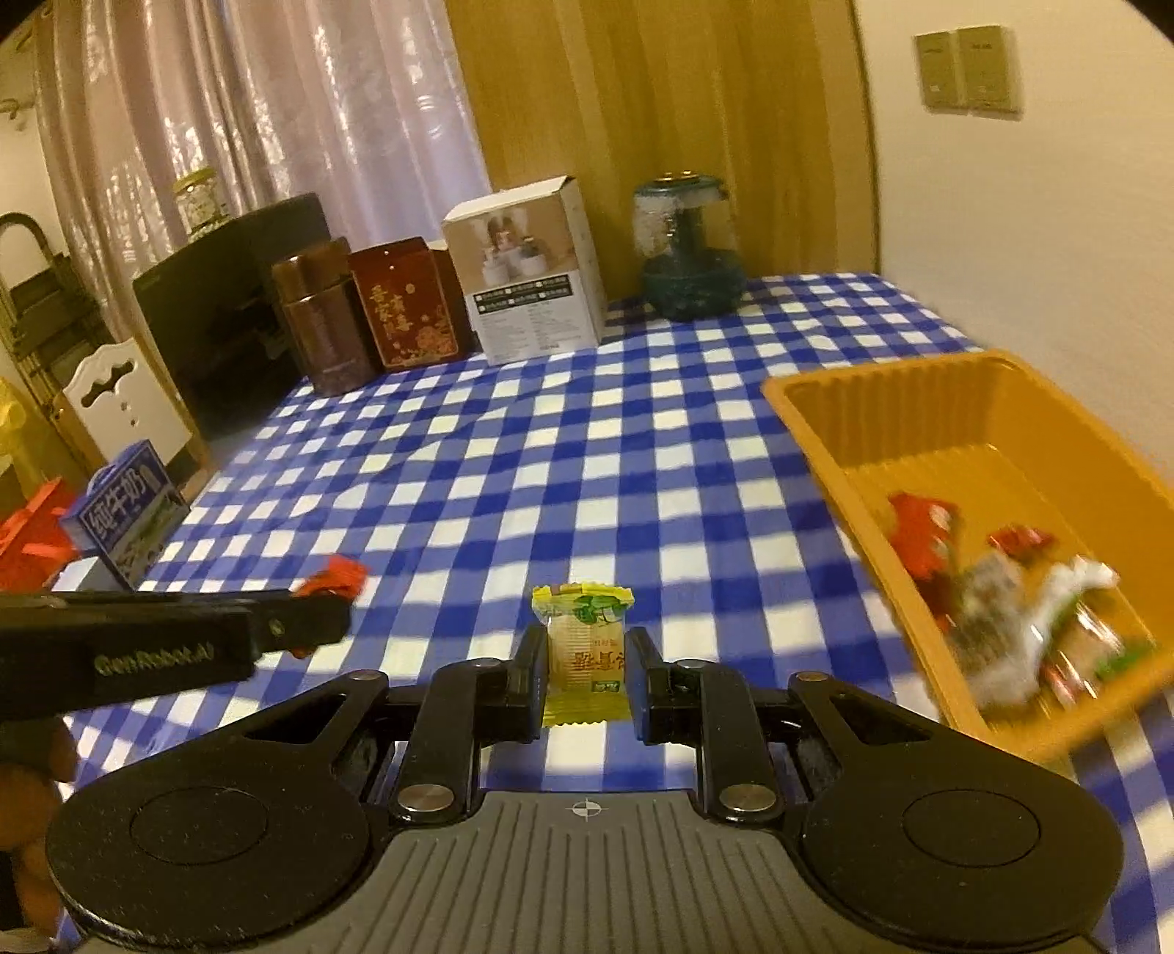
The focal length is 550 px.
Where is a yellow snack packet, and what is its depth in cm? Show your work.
Position in the image: (580, 614)
Edge pixels: (581, 584), (591, 721)
Size in pixels = √((591 − 581)² + (721 − 584)²) = 137 px
Actual size ≈ 3.7 cm
Distance = focal length × actual size ÷ size in pixels = 550 × 3.7 ÷ 137 = 14.9 cm
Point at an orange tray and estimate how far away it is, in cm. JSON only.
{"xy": [980, 432], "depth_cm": 33.0}
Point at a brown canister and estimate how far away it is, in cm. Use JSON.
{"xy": [315, 286], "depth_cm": 58.2}
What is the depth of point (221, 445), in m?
0.941
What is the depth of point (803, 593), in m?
0.278
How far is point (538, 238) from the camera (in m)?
0.517
